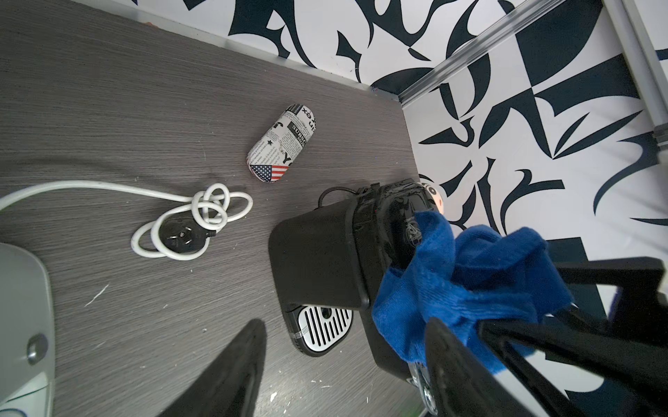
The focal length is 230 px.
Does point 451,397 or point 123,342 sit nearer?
point 451,397

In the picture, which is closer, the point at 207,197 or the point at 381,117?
the point at 207,197

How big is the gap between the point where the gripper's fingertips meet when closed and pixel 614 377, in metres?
0.115

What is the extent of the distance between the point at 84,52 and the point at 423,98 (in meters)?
0.743

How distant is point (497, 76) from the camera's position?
589mm

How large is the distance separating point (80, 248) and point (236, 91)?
11.19 inches

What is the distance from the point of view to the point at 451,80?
67.2cm

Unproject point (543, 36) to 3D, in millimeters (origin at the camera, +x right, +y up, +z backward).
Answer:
(451, 342, -517)

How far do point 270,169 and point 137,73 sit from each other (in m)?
0.204

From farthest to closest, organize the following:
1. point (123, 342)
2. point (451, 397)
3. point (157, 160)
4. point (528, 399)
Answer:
point (528, 399) > point (157, 160) > point (123, 342) > point (451, 397)

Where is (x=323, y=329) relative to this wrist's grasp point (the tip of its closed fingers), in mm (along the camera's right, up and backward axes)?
(-28, -141, -276)

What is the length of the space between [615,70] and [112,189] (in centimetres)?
83.8

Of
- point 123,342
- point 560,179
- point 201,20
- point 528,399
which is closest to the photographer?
point 123,342

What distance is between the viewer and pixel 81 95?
27.1cm

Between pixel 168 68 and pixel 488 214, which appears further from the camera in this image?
pixel 488 214

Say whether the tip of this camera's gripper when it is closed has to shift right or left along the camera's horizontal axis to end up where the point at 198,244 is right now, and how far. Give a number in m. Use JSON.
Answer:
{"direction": "left", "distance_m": 0.175}

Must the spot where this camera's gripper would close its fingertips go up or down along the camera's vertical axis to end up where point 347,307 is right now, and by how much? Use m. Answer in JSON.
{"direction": "down", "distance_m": 0.054}

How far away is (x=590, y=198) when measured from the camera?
0.486 metres

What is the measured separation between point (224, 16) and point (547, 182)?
73.0 centimetres

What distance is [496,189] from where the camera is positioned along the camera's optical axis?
61.5 cm

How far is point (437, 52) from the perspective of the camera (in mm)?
619

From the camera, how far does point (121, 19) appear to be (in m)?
0.313

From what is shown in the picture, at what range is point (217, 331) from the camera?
11.87 inches

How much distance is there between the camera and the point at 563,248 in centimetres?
52.5

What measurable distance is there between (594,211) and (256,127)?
2.268ft

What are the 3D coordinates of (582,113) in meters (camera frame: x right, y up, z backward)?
(0.503, 0.170, -0.485)

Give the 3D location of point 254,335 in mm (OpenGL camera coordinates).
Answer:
(-28, -41, -75)
